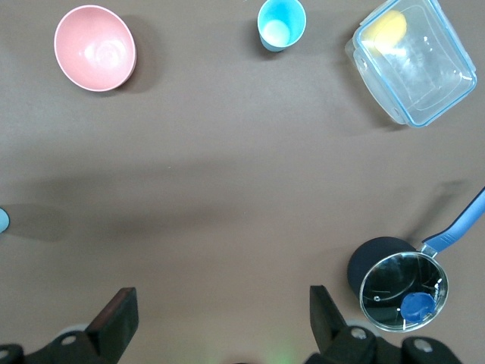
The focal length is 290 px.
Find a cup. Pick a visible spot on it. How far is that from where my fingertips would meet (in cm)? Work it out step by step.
Where the fingertips would meet: pixel (225, 290), depth: about 16.4 cm
Cup: pixel (282, 18), depth: about 52.8 cm
Forward = object depth - fingertip depth = 52.8 - 16.4 = 36.4 cm
Right of the fingertips: about 8.0 cm
Down from the fingertips: about -35.8 cm
Total distance = sqrt(forward^2 + right^2 + down^2) = sqrt(36.4^2 + 8.0^2 + (-35.8)^2) = 51.7 cm
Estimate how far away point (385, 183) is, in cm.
60.2
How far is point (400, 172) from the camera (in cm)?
59.7
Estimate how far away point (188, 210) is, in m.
0.61
